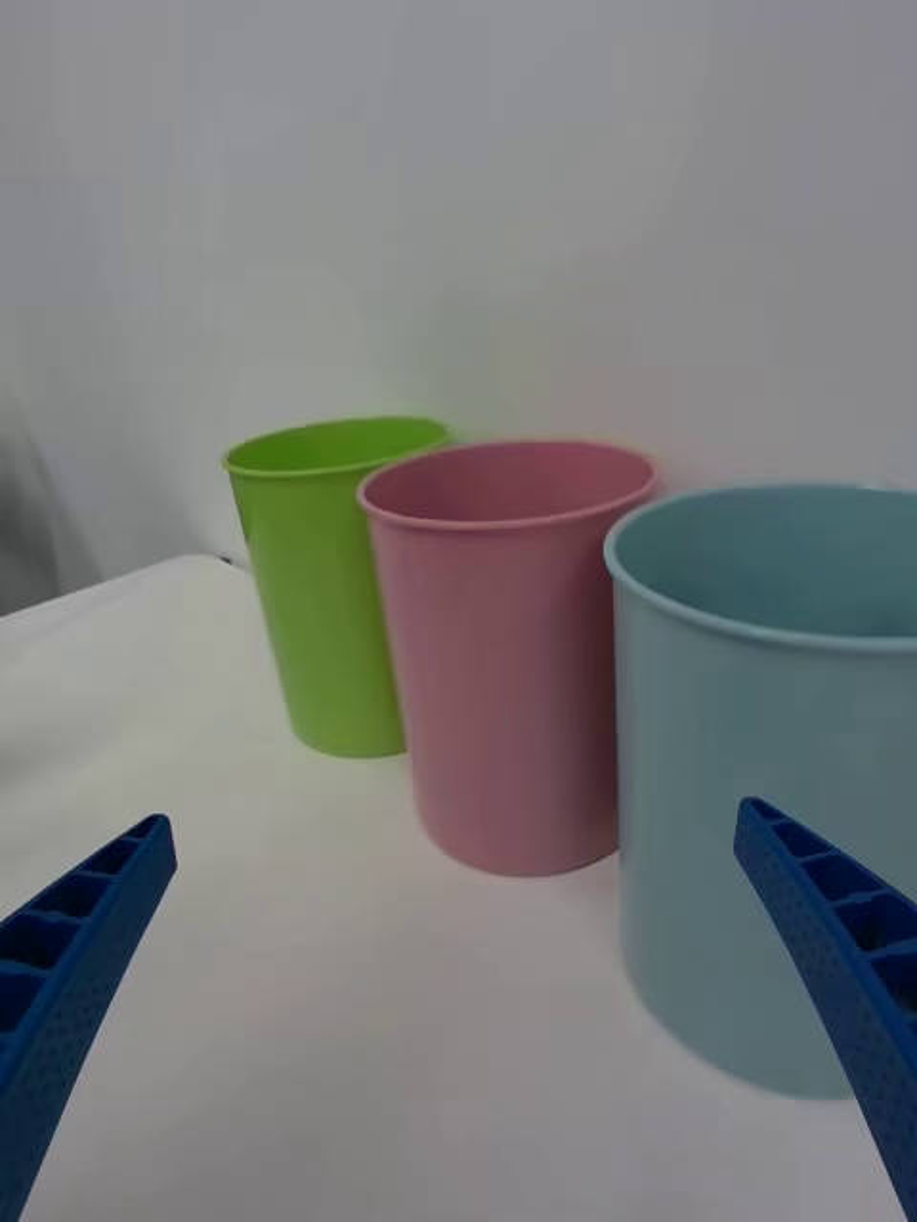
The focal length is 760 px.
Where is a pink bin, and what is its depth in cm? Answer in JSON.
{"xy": [509, 650], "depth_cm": 37.1}
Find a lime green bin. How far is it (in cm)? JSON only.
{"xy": [329, 573], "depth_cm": 49.6}
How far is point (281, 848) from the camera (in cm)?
48.5
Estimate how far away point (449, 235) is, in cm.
51.3
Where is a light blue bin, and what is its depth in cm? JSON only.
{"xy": [774, 764], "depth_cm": 24.9}
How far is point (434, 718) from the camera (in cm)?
41.9
